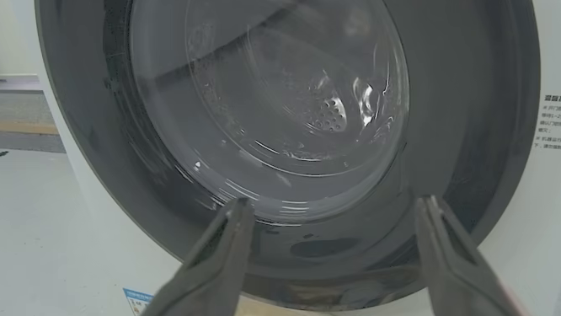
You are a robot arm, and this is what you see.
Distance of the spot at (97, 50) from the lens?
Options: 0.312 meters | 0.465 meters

0.465 meters

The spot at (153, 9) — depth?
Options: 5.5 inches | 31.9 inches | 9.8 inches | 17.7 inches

17.7 inches

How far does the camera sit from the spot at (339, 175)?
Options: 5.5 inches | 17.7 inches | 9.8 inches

17.7 inches

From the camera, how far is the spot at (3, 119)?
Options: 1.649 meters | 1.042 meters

1.649 meters

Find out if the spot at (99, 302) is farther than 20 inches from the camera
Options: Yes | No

Yes

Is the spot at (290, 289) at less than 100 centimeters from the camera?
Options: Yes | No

Yes

